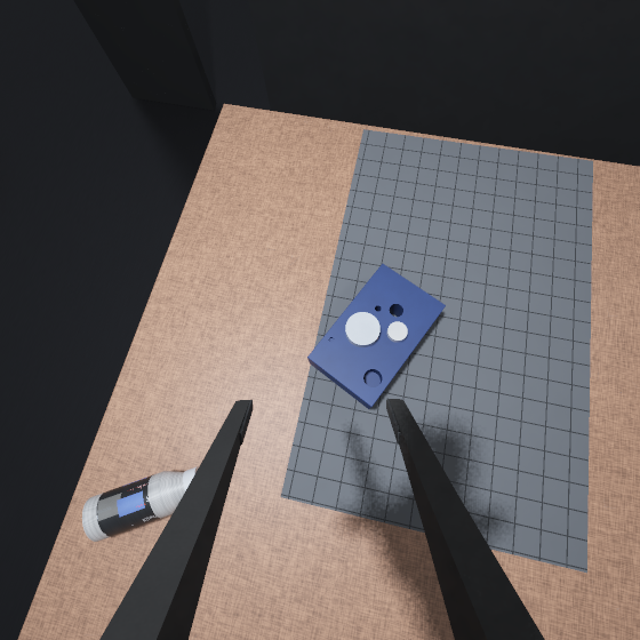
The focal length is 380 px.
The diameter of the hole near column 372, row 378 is 2.0 centimetres.
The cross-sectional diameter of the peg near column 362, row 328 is 3.8 centimetres.
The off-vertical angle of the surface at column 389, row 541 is 90°.
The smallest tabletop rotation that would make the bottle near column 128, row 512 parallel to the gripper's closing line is 19°.
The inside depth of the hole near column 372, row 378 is 1.9 centimetres.
